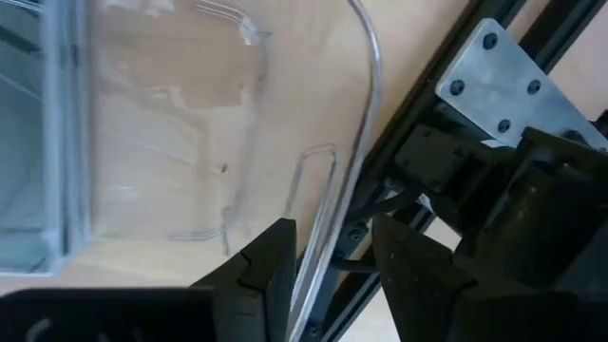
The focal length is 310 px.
| the point at <270, 319> range from camera | 6.4 cm |
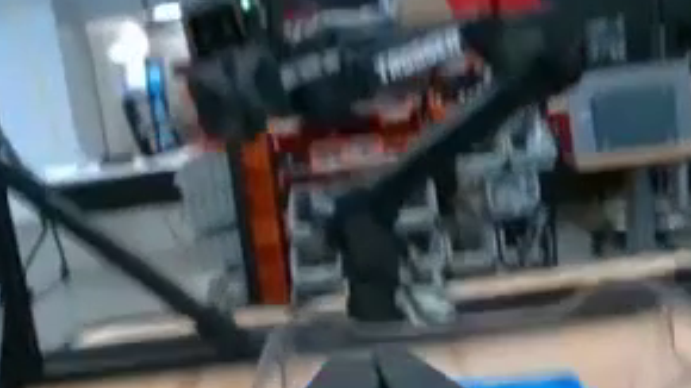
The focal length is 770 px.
| the point at <32, 91> range from camera | 458.4 cm |
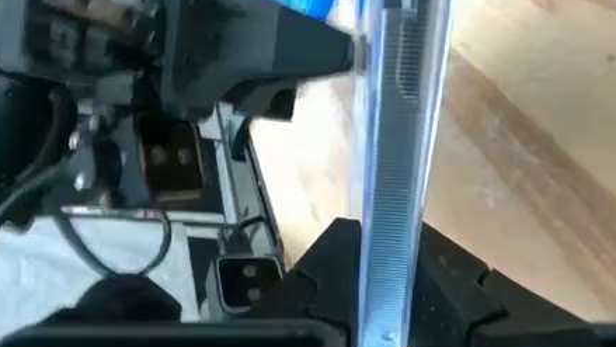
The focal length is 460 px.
| the point at <497, 4> range from camera | 19.3 cm |
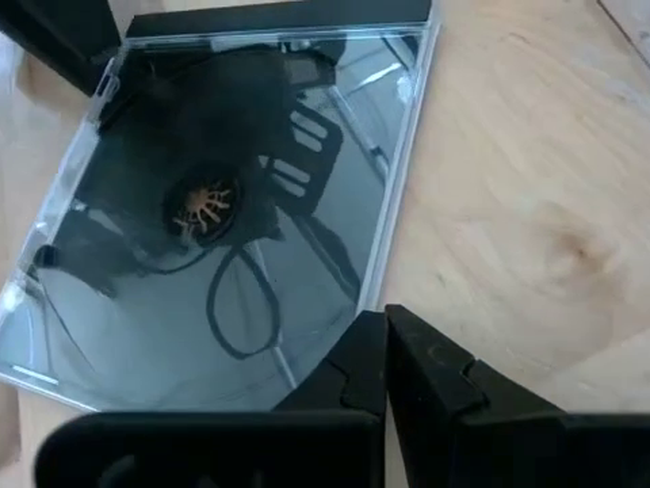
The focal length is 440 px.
| the point at <371, 350> range from camera | 7.9 cm |
